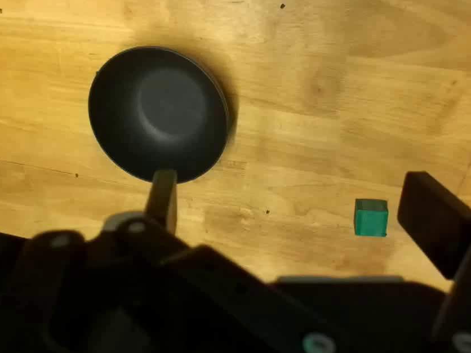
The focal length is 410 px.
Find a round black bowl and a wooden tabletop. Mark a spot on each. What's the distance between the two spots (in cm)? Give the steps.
Round black bowl: at (161, 112), depth: about 55.2 cm
Wooden tabletop: at (293, 103), depth: about 50.9 cm
Offset across the image: about 16.8 cm
Depth offset = 55.2 - 50.9 = 4.3 cm
Straight-line distance = sqrt(offset across the image^2 + depth offset^2) = sqrt(16.8^2 + 4.3^2) = 17.3 cm
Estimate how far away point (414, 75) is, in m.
0.46
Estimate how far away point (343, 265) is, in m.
0.58
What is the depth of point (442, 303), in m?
0.08
